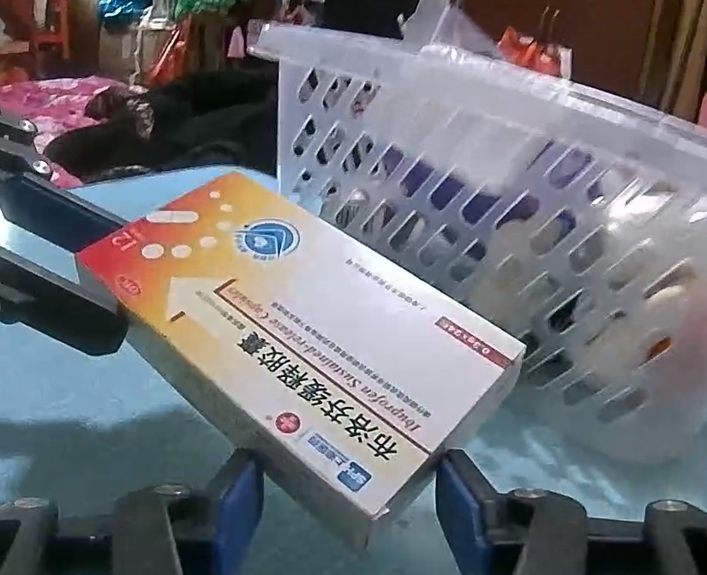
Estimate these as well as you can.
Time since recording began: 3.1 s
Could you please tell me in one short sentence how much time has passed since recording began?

3.1 seconds have passed since recording began.

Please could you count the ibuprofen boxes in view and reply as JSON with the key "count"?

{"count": 1}

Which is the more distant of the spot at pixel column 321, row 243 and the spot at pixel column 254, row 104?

the spot at pixel column 254, row 104

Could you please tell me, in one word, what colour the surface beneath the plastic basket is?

Blue

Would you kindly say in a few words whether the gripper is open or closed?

Partly open, around a box

